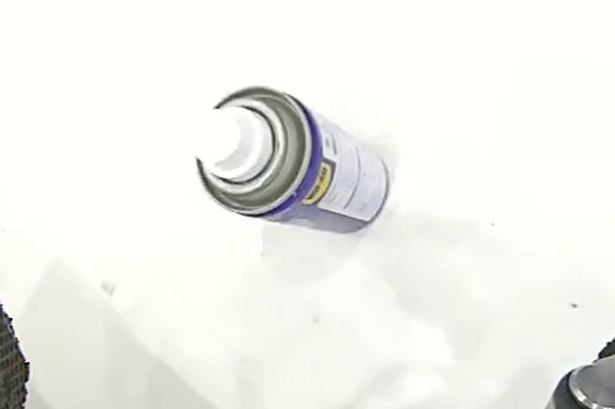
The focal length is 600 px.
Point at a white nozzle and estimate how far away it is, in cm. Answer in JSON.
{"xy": [237, 139], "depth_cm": 18.7}
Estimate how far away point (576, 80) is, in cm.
25.0
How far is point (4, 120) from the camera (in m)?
0.38
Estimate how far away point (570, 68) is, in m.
0.25
